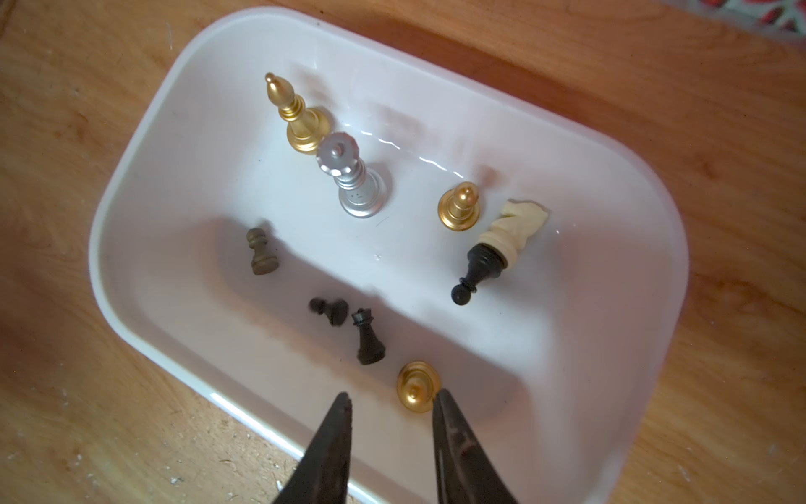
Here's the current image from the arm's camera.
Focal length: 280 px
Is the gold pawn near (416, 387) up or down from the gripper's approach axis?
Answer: Down.
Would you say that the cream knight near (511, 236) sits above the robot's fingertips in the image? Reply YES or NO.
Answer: YES.
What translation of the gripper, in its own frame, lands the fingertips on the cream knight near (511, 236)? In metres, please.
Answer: Right by 0.065 metres, up by 0.021 metres, forward by 0.083 metres.
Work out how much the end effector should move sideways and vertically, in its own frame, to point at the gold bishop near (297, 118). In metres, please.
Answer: Left by 0.059 metres, up by 0.076 metres.
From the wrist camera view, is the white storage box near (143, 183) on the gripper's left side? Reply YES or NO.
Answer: YES.
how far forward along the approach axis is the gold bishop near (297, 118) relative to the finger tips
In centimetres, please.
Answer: Around 12.0 centimetres.
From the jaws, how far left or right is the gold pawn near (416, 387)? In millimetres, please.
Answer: Right by 12 millimetres.
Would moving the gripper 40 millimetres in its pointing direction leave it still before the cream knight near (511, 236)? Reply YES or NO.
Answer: YES.
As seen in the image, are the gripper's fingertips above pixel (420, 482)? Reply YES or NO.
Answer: YES.
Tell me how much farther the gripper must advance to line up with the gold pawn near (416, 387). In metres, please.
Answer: Around 0.048 metres.
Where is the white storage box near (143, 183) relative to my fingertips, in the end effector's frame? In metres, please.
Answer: Left by 0.132 metres, up by 0.049 metres, forward by 0.082 metres.
